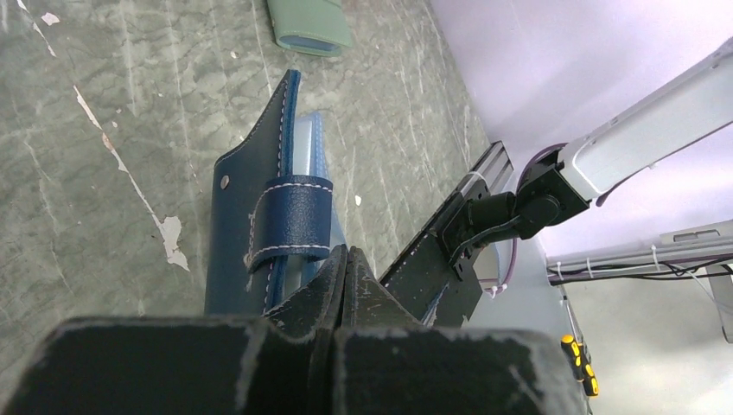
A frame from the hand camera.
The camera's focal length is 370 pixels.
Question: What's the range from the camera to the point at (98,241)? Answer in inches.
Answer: About 7.4 in.

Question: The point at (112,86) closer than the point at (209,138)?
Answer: Yep.

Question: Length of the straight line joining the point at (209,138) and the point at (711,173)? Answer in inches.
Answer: About 29.6 in.

